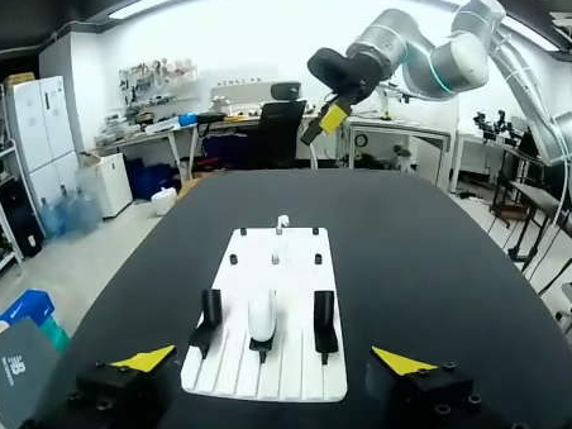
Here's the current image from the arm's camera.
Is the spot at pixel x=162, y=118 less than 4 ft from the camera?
No.
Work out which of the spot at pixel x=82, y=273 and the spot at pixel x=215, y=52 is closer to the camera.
The spot at pixel x=82, y=273.
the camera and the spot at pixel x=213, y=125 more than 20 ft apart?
No.
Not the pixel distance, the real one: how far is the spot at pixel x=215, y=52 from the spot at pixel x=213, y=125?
3.6 ft.
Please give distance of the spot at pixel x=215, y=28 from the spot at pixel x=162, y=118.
4.4 ft.
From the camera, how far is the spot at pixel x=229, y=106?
9.5 ft.
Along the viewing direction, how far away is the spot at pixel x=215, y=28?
8.5 ft.
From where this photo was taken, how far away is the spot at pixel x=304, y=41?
8.6 ft.
